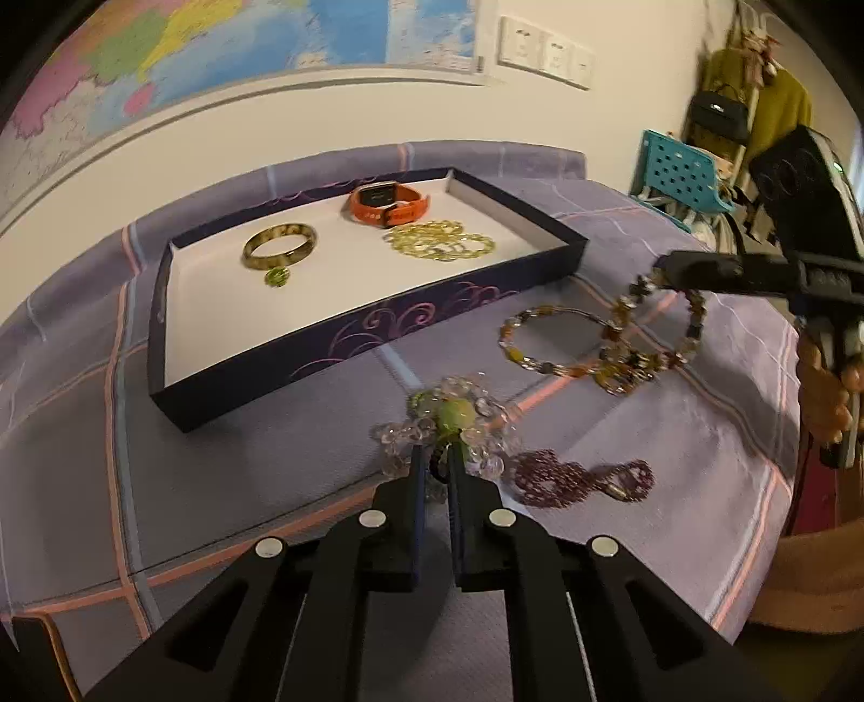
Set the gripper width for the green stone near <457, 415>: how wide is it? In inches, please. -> ~0.7 inches
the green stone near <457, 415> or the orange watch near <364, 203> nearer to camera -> the green stone
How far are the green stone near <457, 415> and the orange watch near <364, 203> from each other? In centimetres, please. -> ~23.8 centimetres
